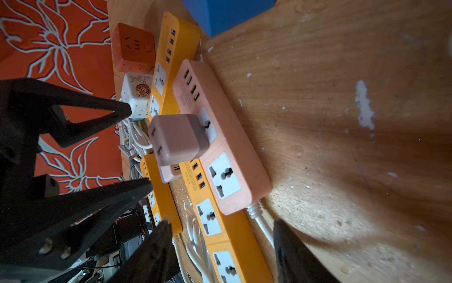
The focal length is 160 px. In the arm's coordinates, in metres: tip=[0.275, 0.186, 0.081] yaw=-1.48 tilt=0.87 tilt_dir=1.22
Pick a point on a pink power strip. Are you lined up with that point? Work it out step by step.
Pink power strip: at (237, 177)
Where the gripper would land, going straight down: (279, 192)
Offset right in the image: about -0.024 m
Offset up in the image: about 0.013 m
Image right, in the arm's axes = (cos(yaw), sin(yaw)) = (cos(-1.48), sin(-1.48)) = (0.091, -0.996)
Image up, in the arm's axes = (-sin(yaw), cos(yaw)) = (0.996, 0.091)
Move = offset right * image right + offset up * image up = -0.024 * (0.091, -0.996) + 0.013 * (0.996, 0.091) = (0.011, 0.025) m
Goal = tip + move = (0.275, 0.186) + (0.011, 0.025) = (0.286, 0.211) m
Distance to move = sqrt(0.011^2 + 0.025^2) = 0.027 m
Lined up (within 0.02 m)? 0.027 >= 0.02, so no
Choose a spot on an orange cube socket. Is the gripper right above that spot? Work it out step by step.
Orange cube socket: at (132, 41)
Where the gripper would land, going straight down: (279, 192)
Offset right in the image: about -0.265 m
Offset up in the image: about 0.183 m
Image right, in the arm's axes = (cos(yaw), sin(yaw)) = (cos(-1.48), sin(-1.48)) = (0.091, -0.996)
Image up, in the arm's axes = (-sin(yaw), cos(yaw)) = (0.996, 0.091)
Move = offset right * image right + offset up * image up = -0.265 * (0.091, -0.996) + 0.183 * (0.996, 0.091) = (0.158, 0.281) m
Goal = tip + move = (0.275, 0.186) + (0.158, 0.281) = (0.433, 0.467) m
Distance to move = sqrt(0.158^2 + 0.281^2) = 0.322 m
Lined up (within 0.02 m)? 0.322 >= 0.02, so no
